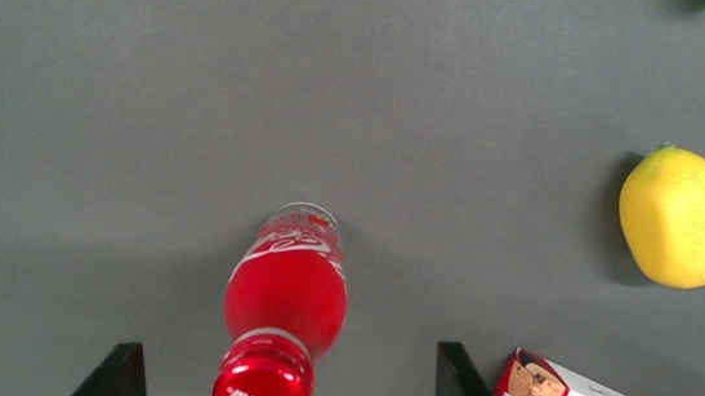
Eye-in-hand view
- If the bottle seen at 286,297 and the yellow lemon were both pushed rightward across the camera's view, which of the yellow lemon or the bottle seen at 286,297 would be in the lead?
= the yellow lemon
- An arm moving in from the image's left side grabs the first object it reaches horizontally. Which is it, the bottle seen at 286,297 or the yellow lemon?
= the bottle
- If a level laser beam moves upward across the image from its bottom, which of the bottle seen at 286,297 or the yellow lemon does it cross first?
= the bottle
- Scanning upward from the bottom edge of the image, which of the yellow lemon or the bottle seen at 286,297 do you hit last?
= the yellow lemon
- Moving straight from the camera at a steady speed, which of the bottle seen at 286,297 or the yellow lemon would be reached later?
= the yellow lemon
- To get the yellow lemon sharp after focusing on the bottle seen at 286,297, would the focus have to move farther out?
= yes
